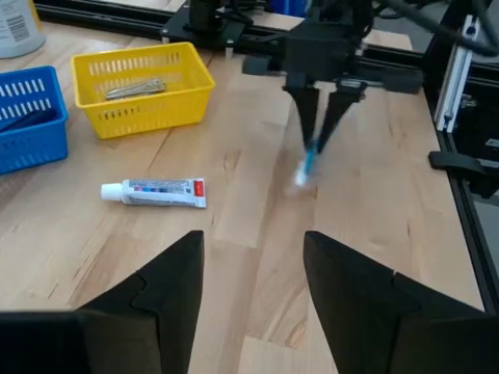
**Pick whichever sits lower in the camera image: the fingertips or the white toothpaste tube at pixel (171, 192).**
The fingertips.

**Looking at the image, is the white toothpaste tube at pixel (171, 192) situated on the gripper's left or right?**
Left.

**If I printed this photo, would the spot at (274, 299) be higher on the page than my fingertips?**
Nope.

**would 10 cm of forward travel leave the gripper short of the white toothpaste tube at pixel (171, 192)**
Yep.

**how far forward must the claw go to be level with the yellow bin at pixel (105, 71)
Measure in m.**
Roughly 0.357 m.

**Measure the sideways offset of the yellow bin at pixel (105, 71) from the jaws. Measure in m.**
Left by 0.164 m.

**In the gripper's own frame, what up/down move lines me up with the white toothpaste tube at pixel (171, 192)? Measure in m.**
Down by 0.060 m.

